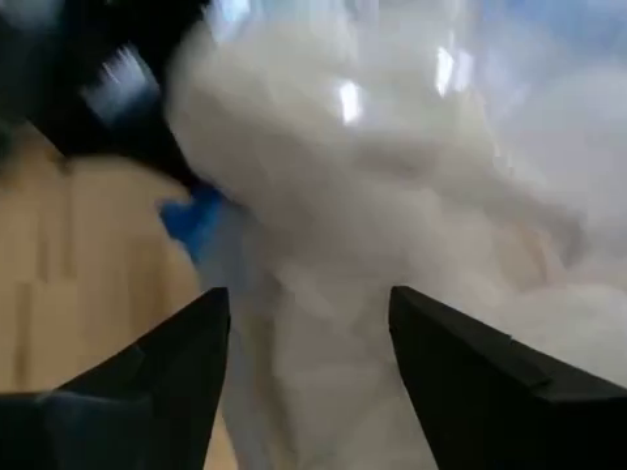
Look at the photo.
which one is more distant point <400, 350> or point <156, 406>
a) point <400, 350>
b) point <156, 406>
a
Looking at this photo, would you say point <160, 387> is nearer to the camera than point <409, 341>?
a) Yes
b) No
a
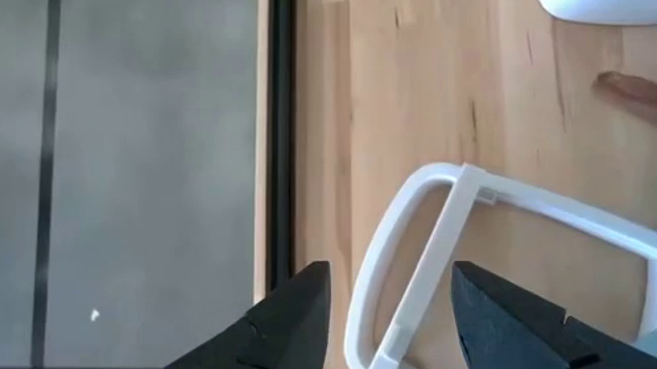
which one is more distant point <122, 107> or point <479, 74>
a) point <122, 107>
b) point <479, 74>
a
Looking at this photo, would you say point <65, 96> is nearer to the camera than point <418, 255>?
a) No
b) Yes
a
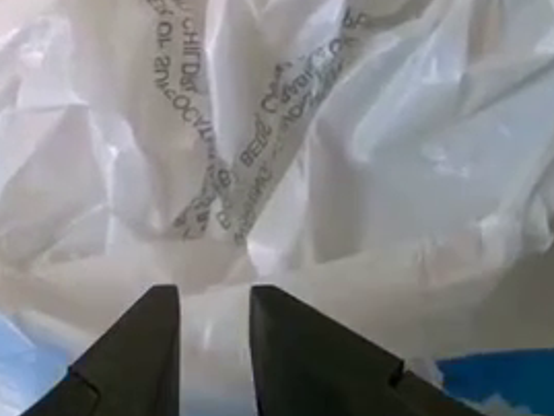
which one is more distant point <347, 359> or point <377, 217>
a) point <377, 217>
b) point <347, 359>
a
